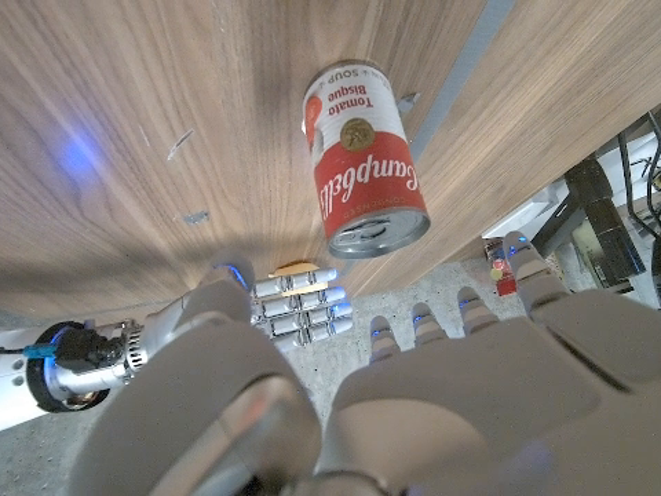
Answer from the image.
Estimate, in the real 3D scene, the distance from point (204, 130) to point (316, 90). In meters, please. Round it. roughly 0.09 meters
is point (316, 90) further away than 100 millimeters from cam yes
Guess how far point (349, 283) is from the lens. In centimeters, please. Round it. roughly 70 centimeters
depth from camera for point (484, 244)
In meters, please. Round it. roughly 0.85 meters
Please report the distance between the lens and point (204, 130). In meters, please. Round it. roughly 0.23 meters
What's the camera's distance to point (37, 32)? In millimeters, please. roughly 166 millimeters
